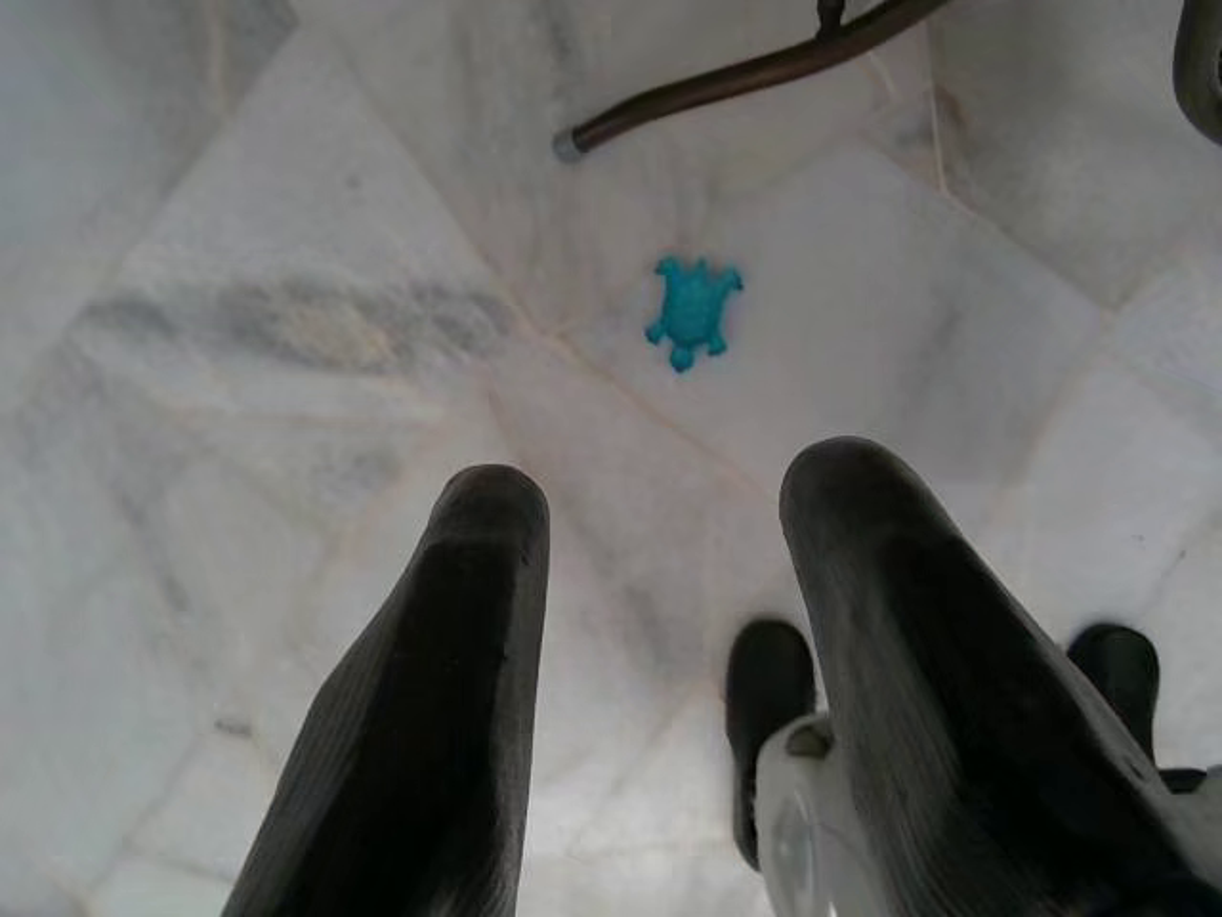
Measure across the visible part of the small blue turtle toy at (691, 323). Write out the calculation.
Real size: about 9.2 cm
Edges: (684, 370), (701, 259)
Apparent size = sqrt((701 - 684)^2 + (370 - 259)^2) = 112 px
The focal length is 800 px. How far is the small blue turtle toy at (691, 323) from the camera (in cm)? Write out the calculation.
Distance from the camera = focal length * real size / apparent size = 800 * 9.2 / 112 = 65.7 cm
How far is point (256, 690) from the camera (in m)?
0.67
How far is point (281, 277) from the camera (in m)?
0.68
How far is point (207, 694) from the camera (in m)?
0.67
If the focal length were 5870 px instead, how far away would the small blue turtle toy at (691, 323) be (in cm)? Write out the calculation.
Distance from the camera = focal length * real size / apparent size = 5870 * 9.2 / 112 = 482.2 cm
